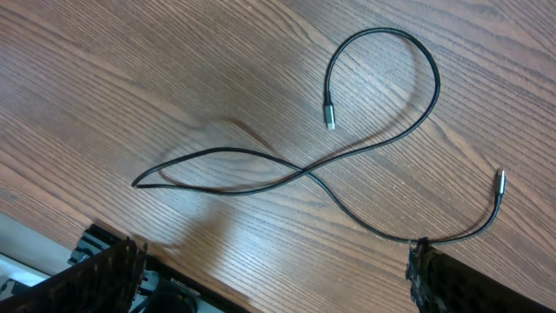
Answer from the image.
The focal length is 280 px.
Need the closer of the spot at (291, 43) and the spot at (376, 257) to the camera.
It looks like the spot at (291, 43) is nearer.
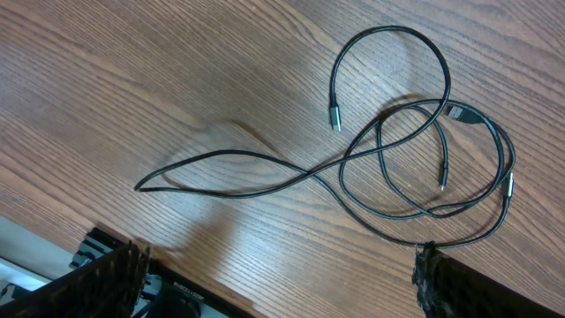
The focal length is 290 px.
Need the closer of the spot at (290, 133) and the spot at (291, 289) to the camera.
It looks like the spot at (290, 133) is nearer.
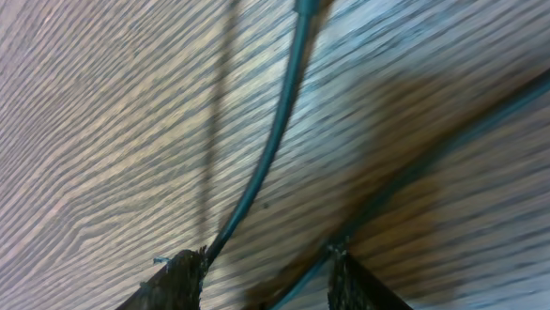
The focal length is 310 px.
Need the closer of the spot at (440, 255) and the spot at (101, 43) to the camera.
It looks like the spot at (440, 255) is nearer.
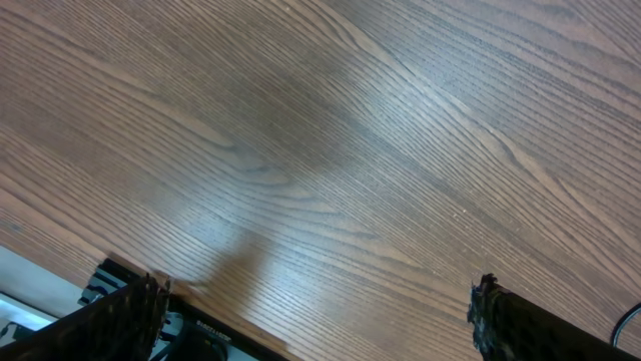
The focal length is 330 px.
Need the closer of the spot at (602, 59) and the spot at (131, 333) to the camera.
It looks like the spot at (131, 333) is nearer.
